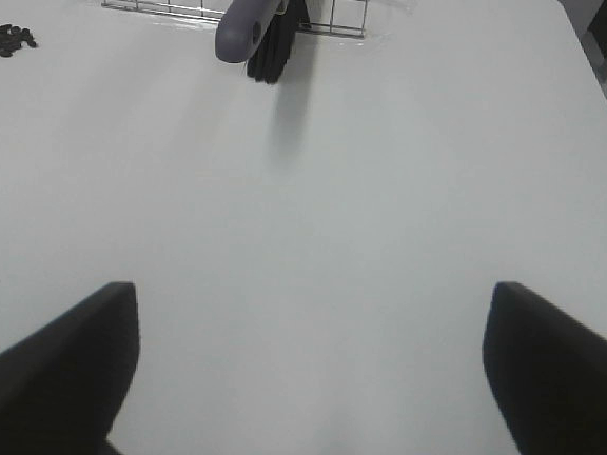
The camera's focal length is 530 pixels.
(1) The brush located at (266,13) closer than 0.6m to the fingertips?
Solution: Yep
